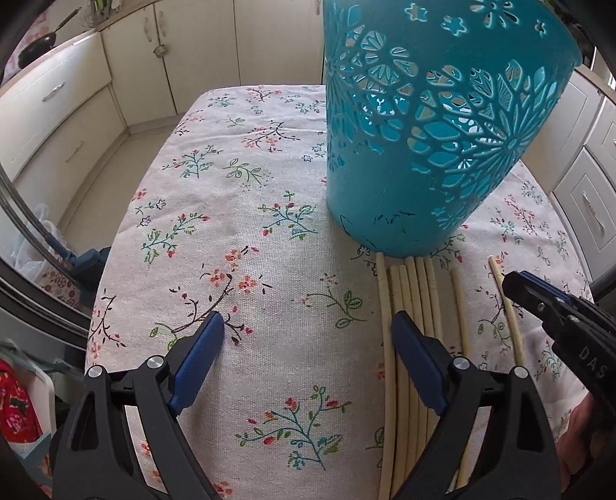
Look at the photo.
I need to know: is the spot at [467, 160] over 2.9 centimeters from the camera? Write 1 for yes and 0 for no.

1

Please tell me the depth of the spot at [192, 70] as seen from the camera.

75.9 centimeters

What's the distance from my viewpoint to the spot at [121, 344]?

10.2 centimeters

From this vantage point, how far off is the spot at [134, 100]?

81.3 centimeters

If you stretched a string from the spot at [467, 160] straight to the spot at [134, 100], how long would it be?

143.4 centimeters

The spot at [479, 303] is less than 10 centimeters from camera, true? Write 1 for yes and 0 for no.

0

